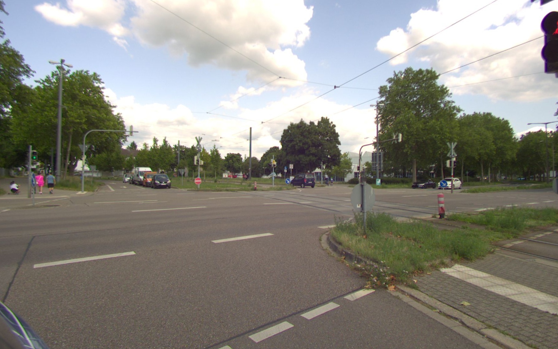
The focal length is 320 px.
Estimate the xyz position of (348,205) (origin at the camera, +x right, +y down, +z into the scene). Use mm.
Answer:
(3423, 1482, 15977)

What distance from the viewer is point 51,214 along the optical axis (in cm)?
1138

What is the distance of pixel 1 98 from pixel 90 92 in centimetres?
1461

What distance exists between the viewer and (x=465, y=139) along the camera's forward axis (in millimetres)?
56504

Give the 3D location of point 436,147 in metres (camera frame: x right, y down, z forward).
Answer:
(23.01, -3.93, 47.26)

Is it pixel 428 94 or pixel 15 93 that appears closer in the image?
pixel 15 93

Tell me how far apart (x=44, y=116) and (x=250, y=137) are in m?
40.2

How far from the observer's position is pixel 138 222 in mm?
9422

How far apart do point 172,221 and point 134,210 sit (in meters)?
3.72

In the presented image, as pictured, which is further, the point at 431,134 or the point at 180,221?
the point at 431,134

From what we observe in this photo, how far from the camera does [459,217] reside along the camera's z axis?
412 inches

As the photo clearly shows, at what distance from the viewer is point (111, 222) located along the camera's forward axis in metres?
9.51

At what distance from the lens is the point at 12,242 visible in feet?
22.1

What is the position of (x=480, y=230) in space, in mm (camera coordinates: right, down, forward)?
(5008, 1342, 8099)

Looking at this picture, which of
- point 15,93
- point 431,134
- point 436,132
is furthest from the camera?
point 436,132

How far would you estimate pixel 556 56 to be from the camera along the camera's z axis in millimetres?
3122

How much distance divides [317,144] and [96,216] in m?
52.1

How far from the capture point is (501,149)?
7697 cm

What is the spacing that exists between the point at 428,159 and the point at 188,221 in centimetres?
6178

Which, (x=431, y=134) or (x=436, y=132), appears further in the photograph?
(x=436, y=132)

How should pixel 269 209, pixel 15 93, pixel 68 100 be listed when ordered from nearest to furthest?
pixel 269 209, pixel 15 93, pixel 68 100

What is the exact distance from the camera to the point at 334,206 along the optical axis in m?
15.2

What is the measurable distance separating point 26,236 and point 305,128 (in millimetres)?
56333
